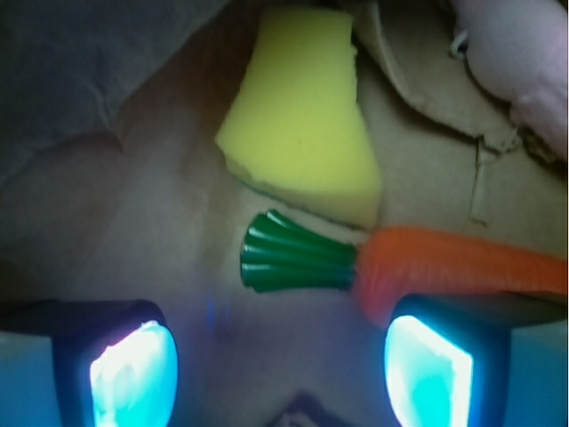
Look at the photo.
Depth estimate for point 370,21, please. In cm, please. Approximately 8 cm.
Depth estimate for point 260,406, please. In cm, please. Approximately 9 cm.
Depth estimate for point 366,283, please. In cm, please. Approximately 7 cm.
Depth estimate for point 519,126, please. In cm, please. Approximately 9 cm.
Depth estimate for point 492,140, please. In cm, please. Approximately 9 cm.
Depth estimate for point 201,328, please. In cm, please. Approximately 9 cm.
